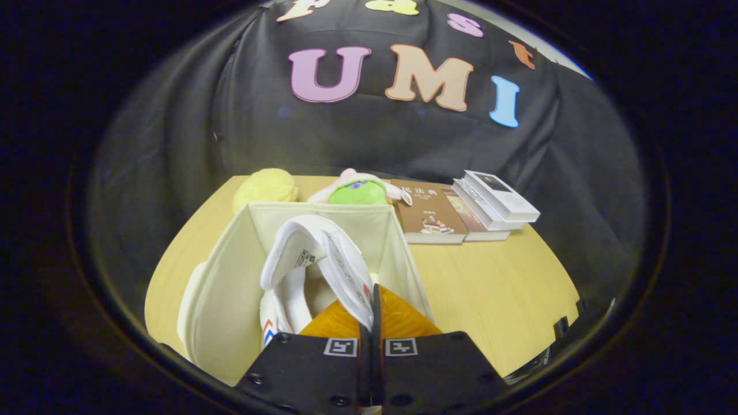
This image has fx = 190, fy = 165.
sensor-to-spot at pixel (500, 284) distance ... 32.8 centimeters
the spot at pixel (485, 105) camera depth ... 55.7 centimeters
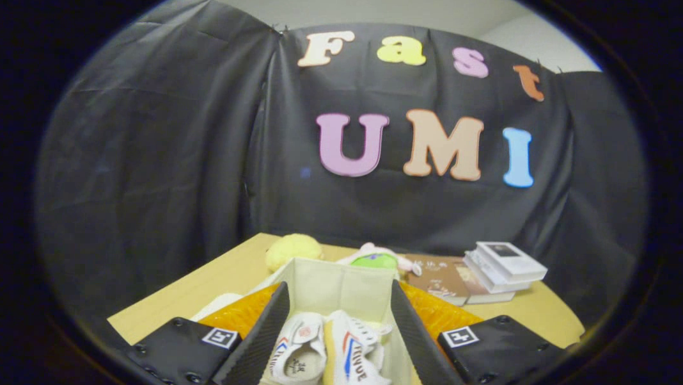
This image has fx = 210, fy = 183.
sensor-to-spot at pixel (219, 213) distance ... 80.3 centimeters
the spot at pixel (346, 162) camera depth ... 87.1 centimeters
